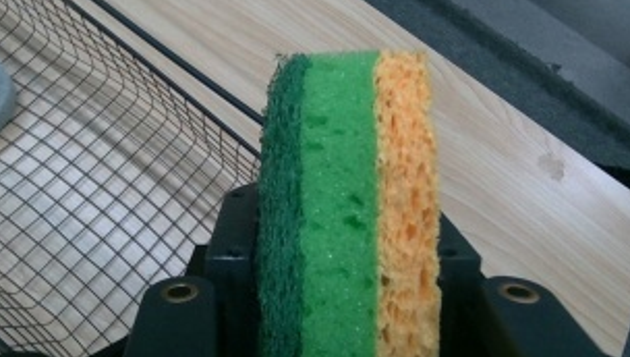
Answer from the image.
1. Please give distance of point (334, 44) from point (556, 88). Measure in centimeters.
113.3 centimetres
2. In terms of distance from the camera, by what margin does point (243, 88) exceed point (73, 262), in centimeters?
8.0 centimetres
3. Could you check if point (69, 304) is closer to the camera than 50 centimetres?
yes
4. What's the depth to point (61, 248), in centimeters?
26.4 centimetres
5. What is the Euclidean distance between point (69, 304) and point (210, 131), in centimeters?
14.5 centimetres
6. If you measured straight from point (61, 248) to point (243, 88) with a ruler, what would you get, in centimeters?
16.9 centimetres
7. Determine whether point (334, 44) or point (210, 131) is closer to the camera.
point (210, 131)
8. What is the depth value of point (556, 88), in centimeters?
129.8 centimetres
